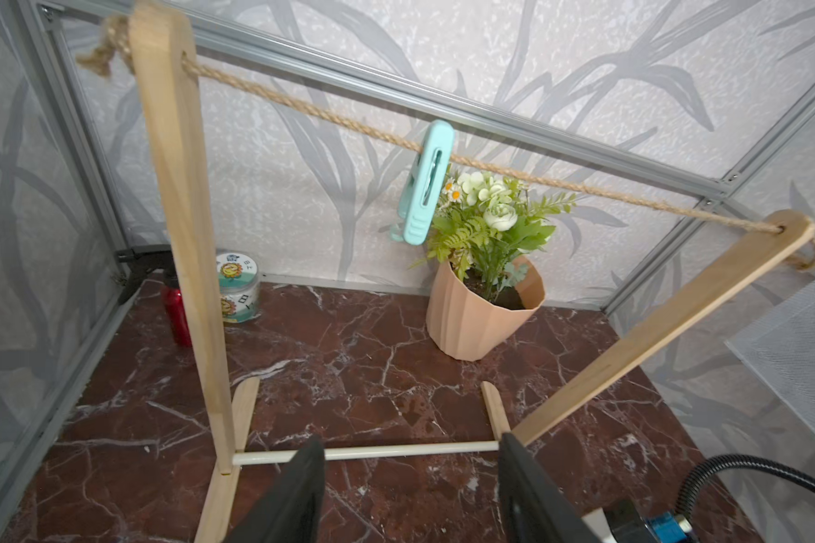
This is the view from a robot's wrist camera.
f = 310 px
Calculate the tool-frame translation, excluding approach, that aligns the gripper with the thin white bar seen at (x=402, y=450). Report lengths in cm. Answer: It's 1.2 cm to the left and 34.0 cm down.
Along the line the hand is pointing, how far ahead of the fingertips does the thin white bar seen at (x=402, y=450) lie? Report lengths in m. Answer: Still 0.237 m.
